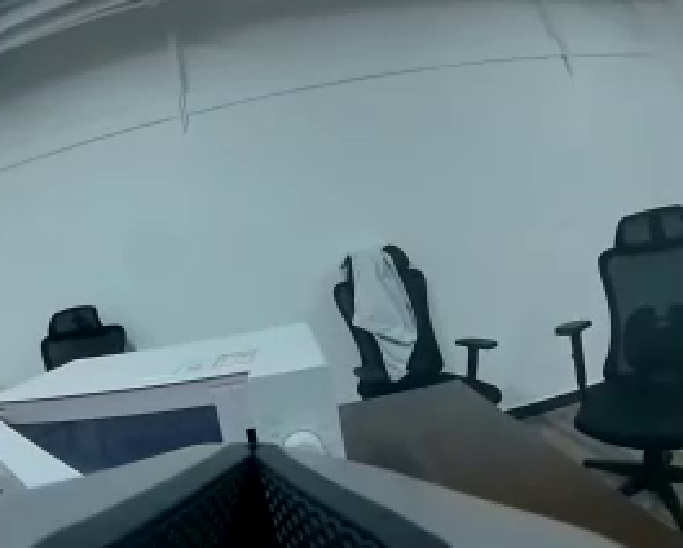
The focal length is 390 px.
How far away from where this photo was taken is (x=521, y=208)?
215.8 centimetres

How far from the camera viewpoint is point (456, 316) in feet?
6.956

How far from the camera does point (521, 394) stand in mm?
2164

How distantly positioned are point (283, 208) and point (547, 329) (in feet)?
5.336

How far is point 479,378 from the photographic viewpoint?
2.144 m

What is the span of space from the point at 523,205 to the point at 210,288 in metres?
1.789

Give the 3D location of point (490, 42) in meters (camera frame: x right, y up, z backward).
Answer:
(0.951, 1.384, -2.175)

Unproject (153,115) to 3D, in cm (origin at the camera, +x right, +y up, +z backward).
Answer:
(-106.4, 93.6, -199.6)

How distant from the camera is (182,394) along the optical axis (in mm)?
368

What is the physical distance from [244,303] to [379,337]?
715mm

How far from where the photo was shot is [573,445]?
5.862ft

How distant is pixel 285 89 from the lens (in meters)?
2.064

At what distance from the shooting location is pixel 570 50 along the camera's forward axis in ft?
7.287

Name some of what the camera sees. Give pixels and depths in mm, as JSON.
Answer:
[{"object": "microwave", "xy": [143, 399], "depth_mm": 361}]

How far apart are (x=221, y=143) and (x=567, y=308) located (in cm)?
217.6
